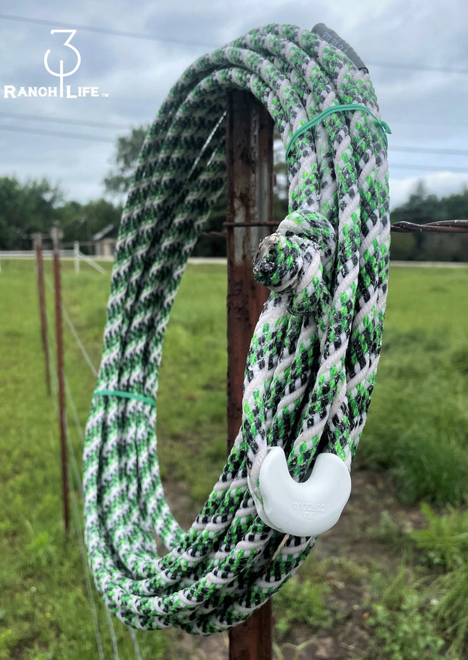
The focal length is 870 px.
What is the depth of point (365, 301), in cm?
52.2
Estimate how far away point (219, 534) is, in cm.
56.5
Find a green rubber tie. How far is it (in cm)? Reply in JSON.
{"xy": [339, 109], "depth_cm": 54.3}
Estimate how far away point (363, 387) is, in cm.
52.3
